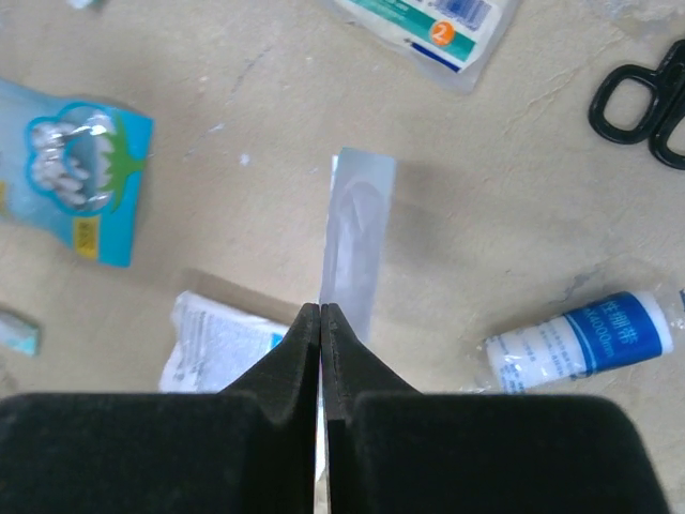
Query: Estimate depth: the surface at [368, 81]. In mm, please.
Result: Roughly 228 mm from the viewpoint.
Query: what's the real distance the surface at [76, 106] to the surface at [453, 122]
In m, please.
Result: That's roughly 0.195 m.
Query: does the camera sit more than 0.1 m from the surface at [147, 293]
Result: yes
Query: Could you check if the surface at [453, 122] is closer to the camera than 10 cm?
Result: no
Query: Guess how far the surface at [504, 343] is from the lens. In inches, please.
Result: About 9.4 in from the camera.
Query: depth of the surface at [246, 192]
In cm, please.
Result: Estimated at 25.3 cm.
